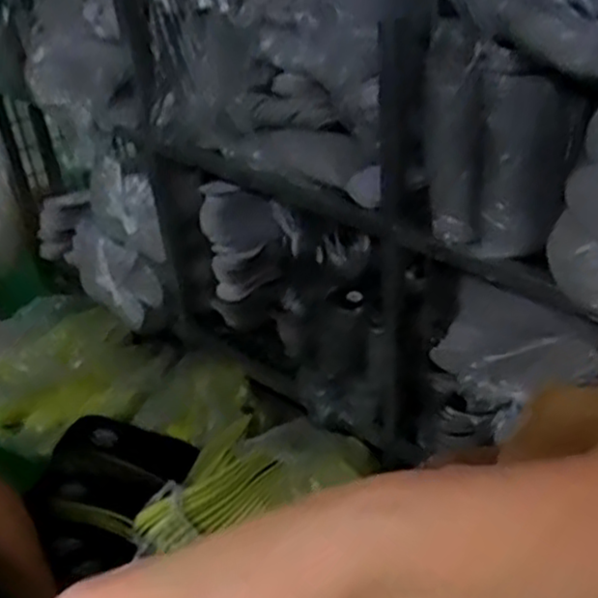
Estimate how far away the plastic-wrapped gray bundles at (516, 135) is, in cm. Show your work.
Endpoints: (469, 19), (469, 253)
Physical span ≈ 27.8 cm
Span in pixels = 253 - 19 = 234 px
Focal length ≈ 760 px
Distance = focal length · physical span / span in pixels = 760 · 27.8 / 234 = 90.3 cm
